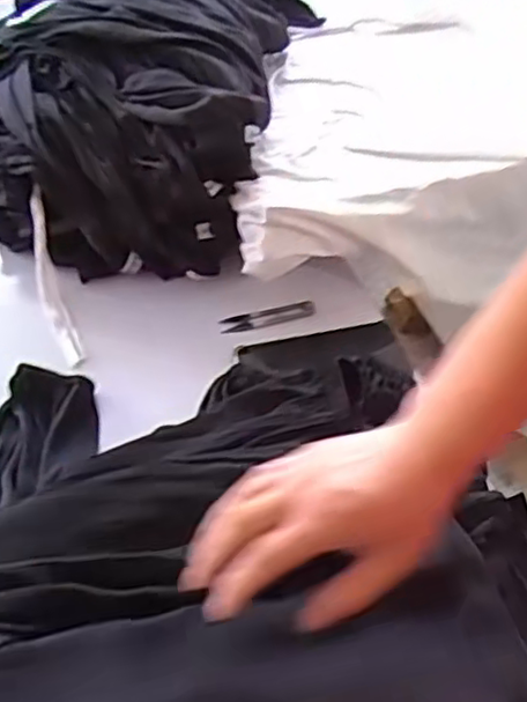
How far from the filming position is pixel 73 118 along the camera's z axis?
32.97 inches

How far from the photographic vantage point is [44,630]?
1.623ft

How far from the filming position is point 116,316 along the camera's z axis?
810 millimetres

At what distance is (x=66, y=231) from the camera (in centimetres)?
85.5

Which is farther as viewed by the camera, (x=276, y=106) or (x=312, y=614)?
(x=276, y=106)

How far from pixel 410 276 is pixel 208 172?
0.778 feet

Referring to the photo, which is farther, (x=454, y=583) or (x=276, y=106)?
(x=276, y=106)

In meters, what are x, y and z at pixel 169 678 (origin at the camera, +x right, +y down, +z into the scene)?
(-0.058, 0.201, 0.460)

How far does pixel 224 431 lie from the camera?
2.044ft

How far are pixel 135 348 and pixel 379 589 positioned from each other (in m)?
0.430

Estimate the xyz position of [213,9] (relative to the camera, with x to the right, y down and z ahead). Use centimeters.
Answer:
(-6.1, -41.1, 91.7)

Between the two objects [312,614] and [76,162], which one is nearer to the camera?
[312,614]

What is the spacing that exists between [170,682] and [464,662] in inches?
7.79

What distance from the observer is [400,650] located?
1.647ft

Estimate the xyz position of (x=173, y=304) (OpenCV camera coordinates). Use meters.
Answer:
(-0.098, -0.050, 0.822)

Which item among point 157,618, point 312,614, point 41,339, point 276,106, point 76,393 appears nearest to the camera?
point 312,614

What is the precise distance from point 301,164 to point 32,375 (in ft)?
1.151

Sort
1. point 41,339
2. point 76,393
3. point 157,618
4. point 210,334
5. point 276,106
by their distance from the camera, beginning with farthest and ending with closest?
1. point 41,339
2. point 276,106
3. point 210,334
4. point 76,393
5. point 157,618

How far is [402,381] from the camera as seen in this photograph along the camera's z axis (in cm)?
66.7

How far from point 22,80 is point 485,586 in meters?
0.779

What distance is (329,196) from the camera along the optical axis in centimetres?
75.3

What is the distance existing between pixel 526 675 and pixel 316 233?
0.430 m

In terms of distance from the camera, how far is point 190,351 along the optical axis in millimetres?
792
